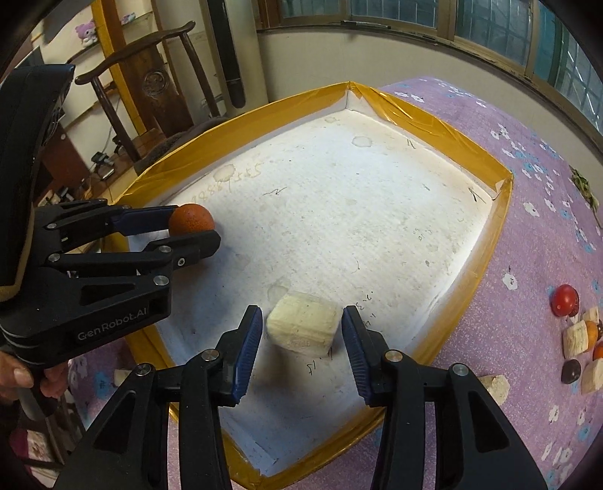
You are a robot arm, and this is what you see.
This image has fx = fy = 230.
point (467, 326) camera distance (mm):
123
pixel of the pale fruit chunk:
(302, 326)
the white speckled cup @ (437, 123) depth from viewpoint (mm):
No white speckled cup visible.
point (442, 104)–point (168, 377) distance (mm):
505
